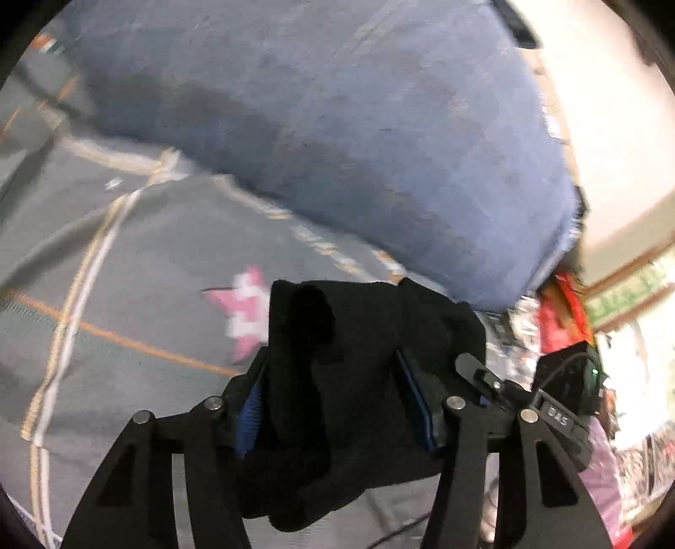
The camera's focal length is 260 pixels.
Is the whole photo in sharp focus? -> No, it looks soft and somewhat blurry
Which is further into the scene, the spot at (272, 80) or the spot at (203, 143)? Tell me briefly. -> The spot at (203, 143), it's more distant.
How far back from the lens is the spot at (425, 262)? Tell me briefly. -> Around 48 cm.
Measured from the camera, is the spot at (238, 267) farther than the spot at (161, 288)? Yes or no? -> yes
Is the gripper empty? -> No
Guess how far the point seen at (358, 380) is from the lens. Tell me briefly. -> 10 cm.
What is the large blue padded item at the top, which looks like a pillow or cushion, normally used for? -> Resting or leaning on
